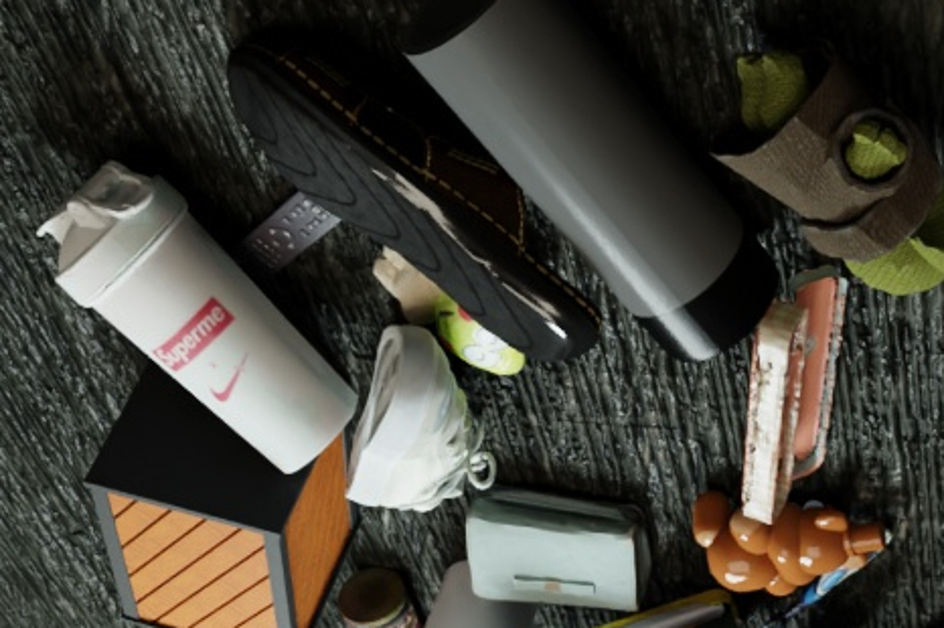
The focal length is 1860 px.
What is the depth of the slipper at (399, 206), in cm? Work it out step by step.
Edges: (231, 52), (601, 322)
True size across the view ~ 26.3 cm
Apparent size = sqrt((601 - 231)**2 + (322 - 52)**2) = 458 px
Depth = focal length * true size / apparent size = 1860 * 26.3 / 458 = 106.8 cm
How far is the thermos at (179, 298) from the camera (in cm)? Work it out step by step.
Edges: (74, 193), (329, 447)
True size across the view ~ 23.1 cm
Apparent size = sqrt((329 - 74)**2 + (447 - 193)**2) = 360 px
Depth = focal length * true size / apparent size = 1860 * 23.1 / 360 = 119.3 cm
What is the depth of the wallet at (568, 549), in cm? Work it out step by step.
Edges: (465, 541), (650, 557)
True size across the view ~ 13.5 cm
Apparent size = sqrt((650 - 465)**2 + (557 - 541)**2) = 186 px
Depth = focal length * true size / apparent size = 1860 * 13.5 / 186 = 135.0 cm
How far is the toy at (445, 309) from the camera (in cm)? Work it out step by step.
Edges: (374, 263), (516, 375)
True size across the view ~ 11.4 cm
Apparent size = sqrt((516 - 374)**2 + (375 - 263)**2) = 181 px
Depth = focal length * true size / apparent size = 1860 * 11.4 / 181 = 117.1 cm
